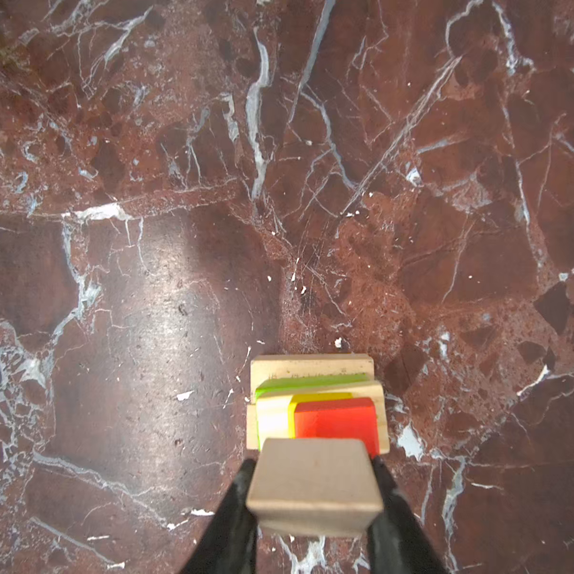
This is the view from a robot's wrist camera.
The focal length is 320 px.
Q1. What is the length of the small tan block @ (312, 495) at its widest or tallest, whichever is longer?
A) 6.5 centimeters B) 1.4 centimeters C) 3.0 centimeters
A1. C) 3.0 centimeters

